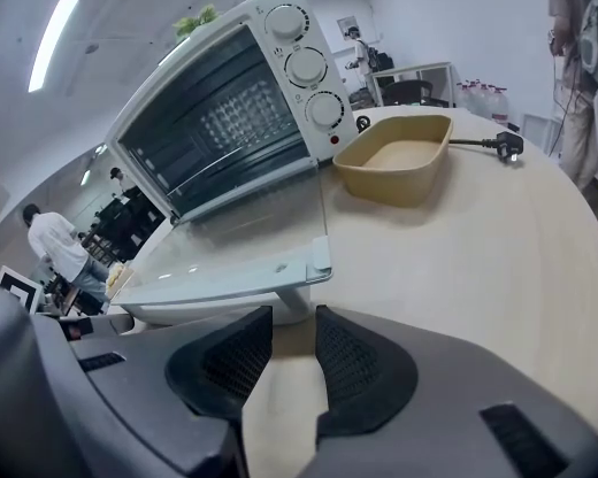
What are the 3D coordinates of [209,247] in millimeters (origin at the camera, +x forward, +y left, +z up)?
(263, 143, -16)

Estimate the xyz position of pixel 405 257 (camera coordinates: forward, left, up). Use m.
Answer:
(0.127, -0.085, -0.016)

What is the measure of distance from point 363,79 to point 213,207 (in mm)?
4674

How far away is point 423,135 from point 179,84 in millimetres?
388

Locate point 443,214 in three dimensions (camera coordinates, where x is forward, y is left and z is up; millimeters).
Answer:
(132, -132, 20)

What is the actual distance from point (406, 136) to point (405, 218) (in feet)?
0.56

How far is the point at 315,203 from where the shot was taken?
0.724 ft

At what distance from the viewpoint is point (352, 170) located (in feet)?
0.53

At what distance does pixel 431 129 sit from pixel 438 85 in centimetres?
314.6

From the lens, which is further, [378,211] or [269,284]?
[378,211]

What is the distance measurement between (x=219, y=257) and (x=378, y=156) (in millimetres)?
273

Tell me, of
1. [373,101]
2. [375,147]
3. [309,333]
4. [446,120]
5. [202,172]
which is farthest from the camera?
[373,101]

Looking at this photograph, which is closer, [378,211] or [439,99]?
[378,211]

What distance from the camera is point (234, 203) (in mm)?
332

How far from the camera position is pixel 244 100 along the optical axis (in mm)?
363

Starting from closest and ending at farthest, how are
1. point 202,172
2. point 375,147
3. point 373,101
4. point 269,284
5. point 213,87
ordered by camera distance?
point 269,284 → point 375,147 → point 213,87 → point 202,172 → point 373,101

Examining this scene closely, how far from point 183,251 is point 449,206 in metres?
0.41

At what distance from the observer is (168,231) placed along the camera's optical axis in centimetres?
44.5

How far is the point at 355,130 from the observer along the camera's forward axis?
0.705 ft

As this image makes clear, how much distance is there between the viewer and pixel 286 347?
0.12 meters

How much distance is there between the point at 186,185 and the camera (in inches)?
14.58

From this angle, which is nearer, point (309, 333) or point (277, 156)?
point (309, 333)

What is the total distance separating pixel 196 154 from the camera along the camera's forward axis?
41.8 cm
